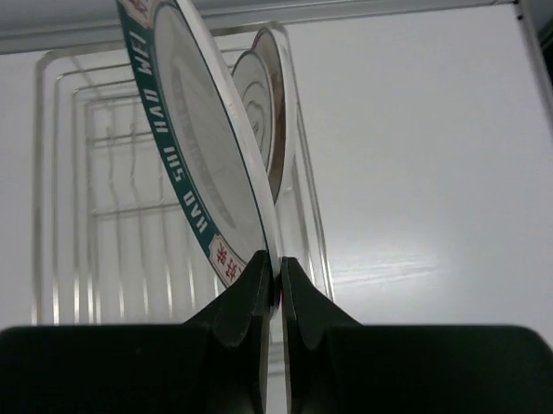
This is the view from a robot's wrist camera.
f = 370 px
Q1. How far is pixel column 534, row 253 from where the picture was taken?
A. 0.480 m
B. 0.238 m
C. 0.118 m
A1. A. 0.480 m

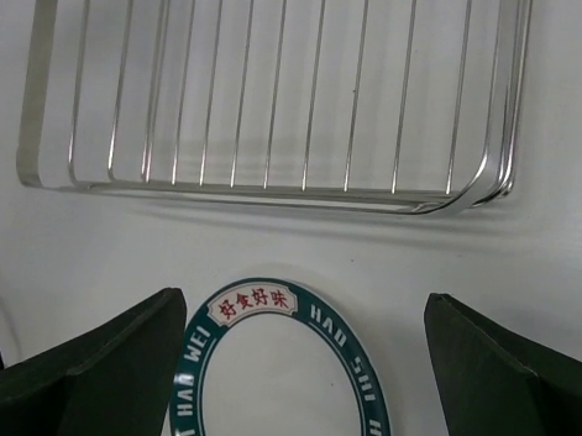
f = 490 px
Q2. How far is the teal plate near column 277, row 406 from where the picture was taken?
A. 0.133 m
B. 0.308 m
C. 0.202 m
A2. B. 0.308 m

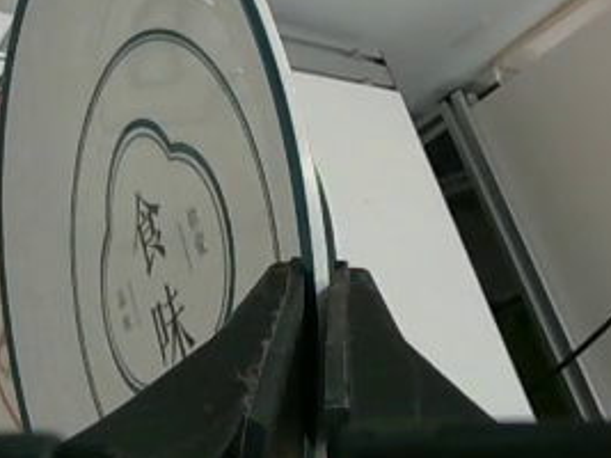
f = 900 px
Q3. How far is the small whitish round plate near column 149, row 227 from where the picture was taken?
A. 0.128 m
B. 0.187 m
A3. B. 0.187 m

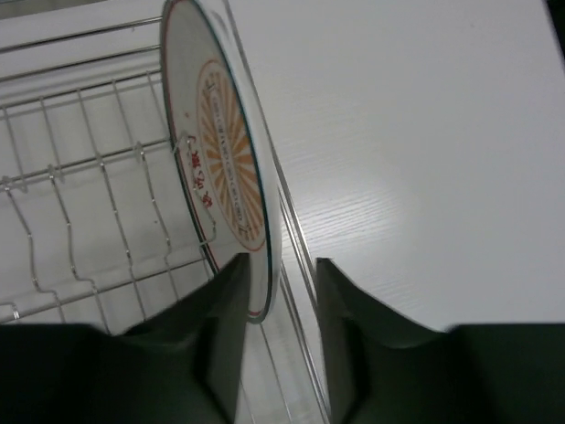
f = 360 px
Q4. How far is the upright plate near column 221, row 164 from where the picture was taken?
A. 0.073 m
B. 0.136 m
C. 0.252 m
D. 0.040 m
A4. C. 0.252 m

